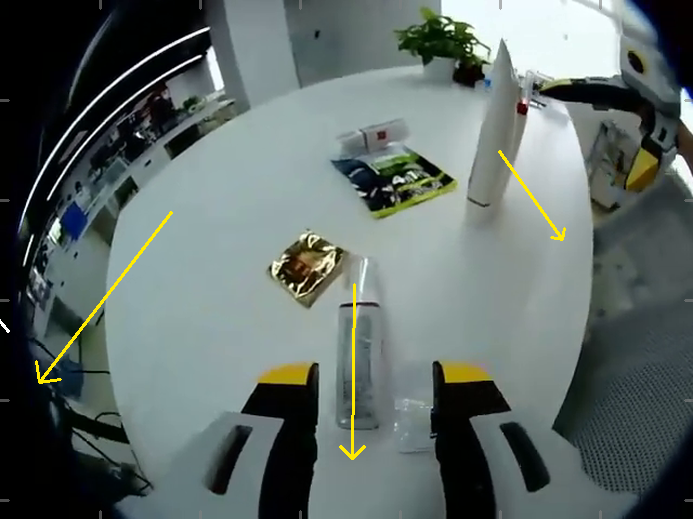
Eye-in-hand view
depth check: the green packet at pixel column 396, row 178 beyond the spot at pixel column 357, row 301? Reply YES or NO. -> YES
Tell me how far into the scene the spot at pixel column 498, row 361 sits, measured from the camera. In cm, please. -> about 14.3 cm
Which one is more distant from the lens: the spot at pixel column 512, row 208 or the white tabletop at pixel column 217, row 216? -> the white tabletop at pixel column 217, row 216
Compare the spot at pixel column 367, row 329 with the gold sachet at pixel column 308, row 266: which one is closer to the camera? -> the spot at pixel column 367, row 329
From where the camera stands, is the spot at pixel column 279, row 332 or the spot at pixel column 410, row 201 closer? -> the spot at pixel column 279, row 332
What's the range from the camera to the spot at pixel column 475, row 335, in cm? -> about 15.8 cm
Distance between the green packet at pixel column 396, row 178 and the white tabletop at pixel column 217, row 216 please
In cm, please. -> about 26.0 cm
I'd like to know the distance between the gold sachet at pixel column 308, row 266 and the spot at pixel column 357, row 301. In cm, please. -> about 7.8 cm
